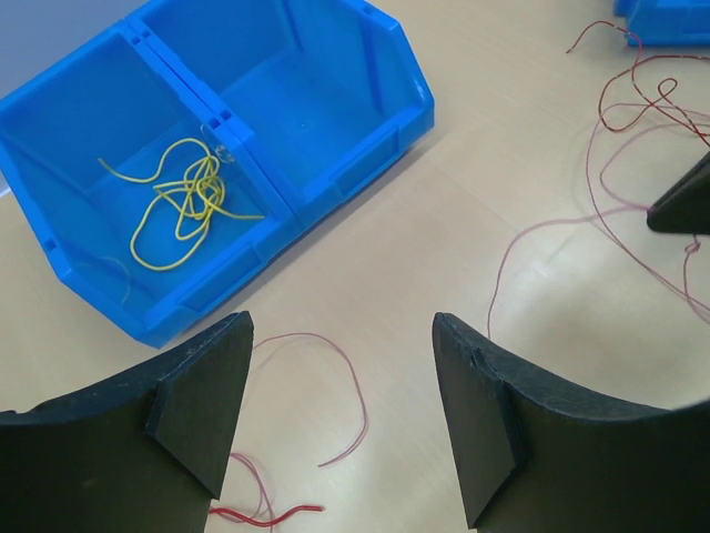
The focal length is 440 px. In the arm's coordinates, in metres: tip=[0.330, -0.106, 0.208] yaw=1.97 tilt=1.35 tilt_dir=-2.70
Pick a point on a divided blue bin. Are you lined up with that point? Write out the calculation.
Divided blue bin: at (308, 89)
Going straight down, the gripper lands at: (398, 408)
Offset right in the image ≈ -0.078 m
Offset up in the image ≈ 0.327 m
Image right, in the arm's axes = (cos(yaw), sin(yaw)) = (cos(1.97), sin(1.97)) = (-0.389, 0.921)
Image up, in the arm's axes = (-sin(yaw), cos(yaw)) = (-0.921, -0.389)
Move = offset right * image right + offset up * image up = -0.078 * (-0.389, 0.921) + 0.327 * (-0.921, -0.389) = (-0.271, -0.199) m
Goal = tip + move = (0.330, -0.106) + (-0.271, -0.199) = (0.059, -0.305) m
Distance to move = sqrt((-0.271)^2 + (-0.199)^2) = 0.336 m
Lined up (within 0.02 m)? 0.336 >= 0.02, so no
